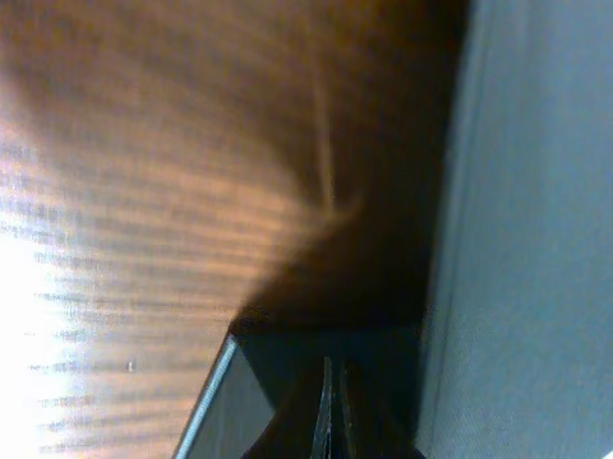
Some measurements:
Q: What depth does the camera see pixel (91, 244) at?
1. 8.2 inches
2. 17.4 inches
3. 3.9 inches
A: 3
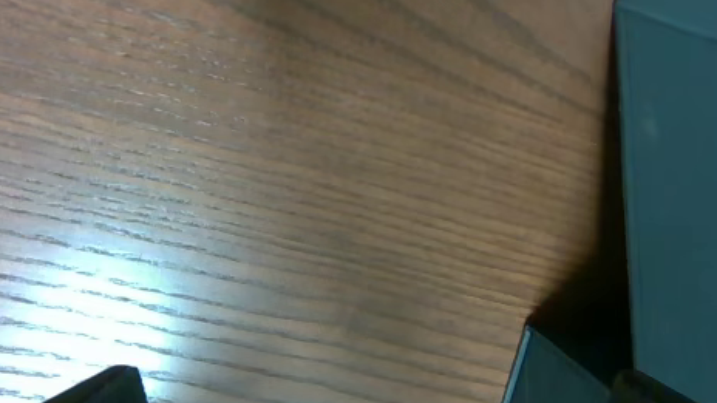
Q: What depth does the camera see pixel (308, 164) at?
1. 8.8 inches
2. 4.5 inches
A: 1
